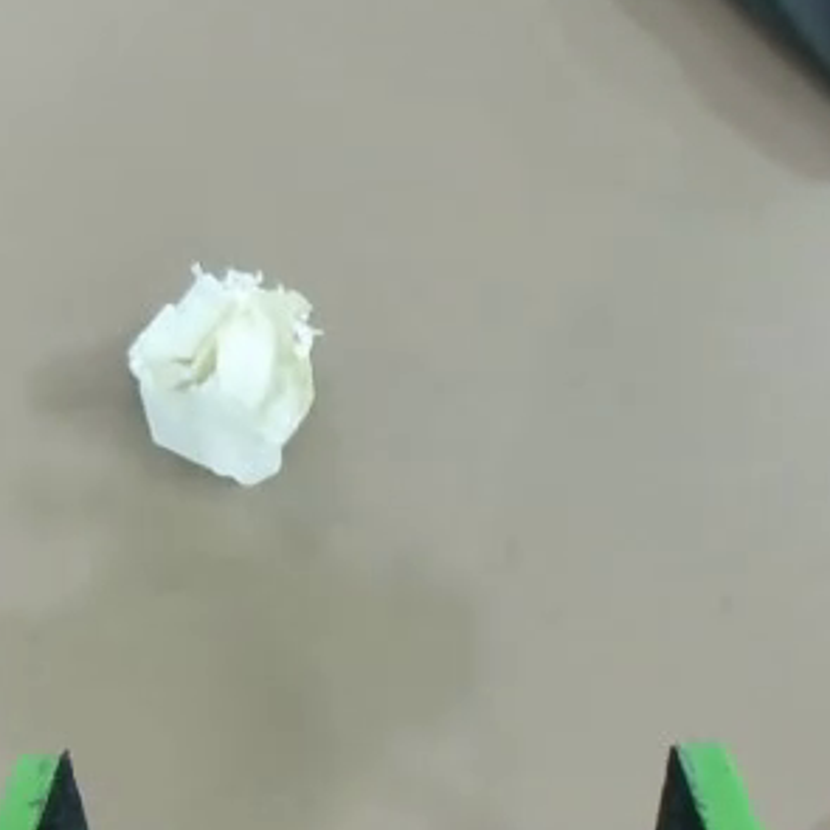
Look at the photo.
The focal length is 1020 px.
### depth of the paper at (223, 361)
About 29.3cm.

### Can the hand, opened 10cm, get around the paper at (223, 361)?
Yes.

